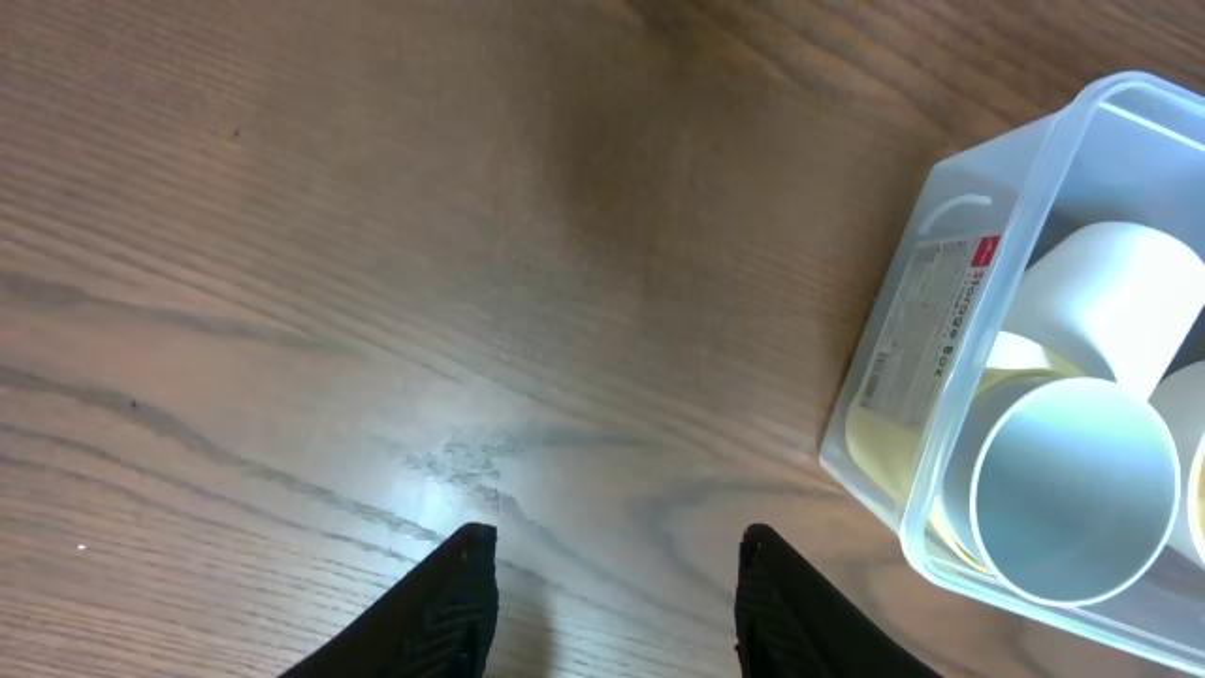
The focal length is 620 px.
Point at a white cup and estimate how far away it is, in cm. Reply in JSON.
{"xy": [1060, 486], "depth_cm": 21.8}
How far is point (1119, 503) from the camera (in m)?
0.210
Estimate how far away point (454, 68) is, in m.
0.270
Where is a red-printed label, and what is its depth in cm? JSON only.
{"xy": [985, 253], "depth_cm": 21.1}
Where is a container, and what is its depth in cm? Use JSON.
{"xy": [1102, 162], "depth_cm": 23.1}
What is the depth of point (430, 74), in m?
0.269
